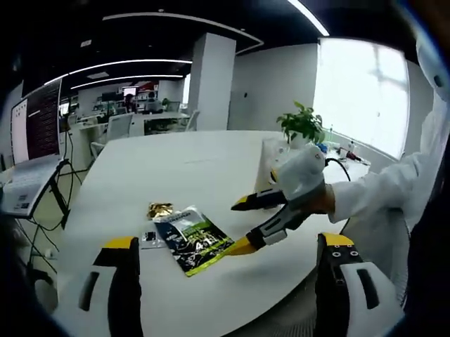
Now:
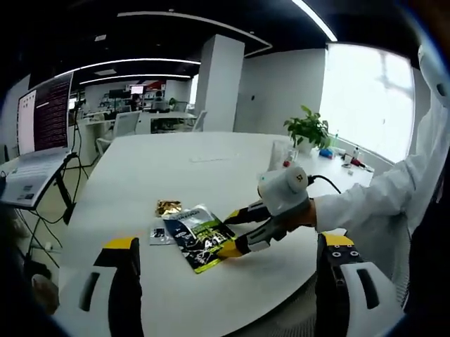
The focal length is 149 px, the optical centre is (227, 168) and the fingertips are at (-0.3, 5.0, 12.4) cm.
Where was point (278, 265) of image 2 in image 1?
[274, 264]
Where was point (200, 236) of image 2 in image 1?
[191, 239]
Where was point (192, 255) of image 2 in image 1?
[183, 258]
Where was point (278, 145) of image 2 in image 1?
[268, 144]
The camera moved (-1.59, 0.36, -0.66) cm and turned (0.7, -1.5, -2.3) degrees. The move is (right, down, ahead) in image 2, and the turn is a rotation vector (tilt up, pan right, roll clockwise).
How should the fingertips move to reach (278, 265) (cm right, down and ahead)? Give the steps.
Same point in image 1: (274, 264)
Lens distortion: too large to triangulate
Depth by eye ≈ 23.2 cm
Right of the camera ≈ 9.7 cm
Down from the camera ≈ 18.7 cm
From the fingertips = (right, down, depth) − fingertips = (9.7, 18.7, 23.2) − (-0.3, 5.0, 12.4) = (10.0, 13.7, 10.8) cm
Between the fingers? no
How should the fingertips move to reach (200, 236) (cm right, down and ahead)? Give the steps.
Same point in image 1: (191, 239)
Lens distortion: small
Without the rotation = (191, 239) rotated by (-0.7, 1.5, 2.3) degrees = (192, 239)
Disparity in x = 192 − 200 = -8 px, too small to triangulate
Depth by eye ≈ 28.2 cm
Right of the camera ≈ -5.6 cm
Down from the camera ≈ 14.2 cm
From the fingertips = (right, down, depth) − fingertips = (-5.6, 14.2, 28.2) − (-0.3, 5.0, 12.4) = (-5.3, 9.2, 15.8) cm
Between the fingers? no
